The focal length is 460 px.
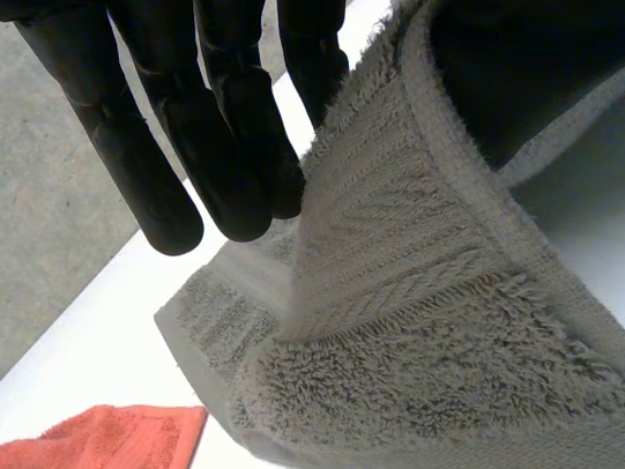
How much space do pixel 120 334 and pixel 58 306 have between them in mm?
276

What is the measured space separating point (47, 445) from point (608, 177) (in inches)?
15.71

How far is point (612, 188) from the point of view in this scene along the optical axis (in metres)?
0.204

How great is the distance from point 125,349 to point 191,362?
12.7 centimetres

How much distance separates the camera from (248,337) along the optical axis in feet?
0.952

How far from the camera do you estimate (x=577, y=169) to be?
0.223m

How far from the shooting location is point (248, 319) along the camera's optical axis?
1.024 feet

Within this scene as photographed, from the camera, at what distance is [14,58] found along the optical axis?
1.899 feet

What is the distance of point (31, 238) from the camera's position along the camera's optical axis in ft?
2.038

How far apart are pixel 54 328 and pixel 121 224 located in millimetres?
177

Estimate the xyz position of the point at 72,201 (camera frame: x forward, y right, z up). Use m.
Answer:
(0.642, -0.348, 0.048)

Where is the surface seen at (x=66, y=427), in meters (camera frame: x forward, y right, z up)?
(0.349, -0.197, -0.155)

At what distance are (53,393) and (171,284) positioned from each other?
0.175 metres

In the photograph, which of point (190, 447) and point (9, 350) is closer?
point (190, 447)

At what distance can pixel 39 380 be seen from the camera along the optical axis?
0.513 meters

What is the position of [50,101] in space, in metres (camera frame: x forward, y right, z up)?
(0.608, -0.360, 0.183)

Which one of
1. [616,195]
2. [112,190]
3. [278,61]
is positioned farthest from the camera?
[278,61]

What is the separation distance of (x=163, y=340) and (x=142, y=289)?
0.447 ft

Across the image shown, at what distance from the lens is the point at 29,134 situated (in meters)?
0.601

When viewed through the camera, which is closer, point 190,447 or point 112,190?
point 190,447

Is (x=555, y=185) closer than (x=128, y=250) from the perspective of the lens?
Yes

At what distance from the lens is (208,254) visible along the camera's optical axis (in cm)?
43.9

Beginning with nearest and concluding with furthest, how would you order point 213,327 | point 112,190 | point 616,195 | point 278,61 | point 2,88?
point 616,195 < point 213,327 < point 2,88 < point 112,190 < point 278,61
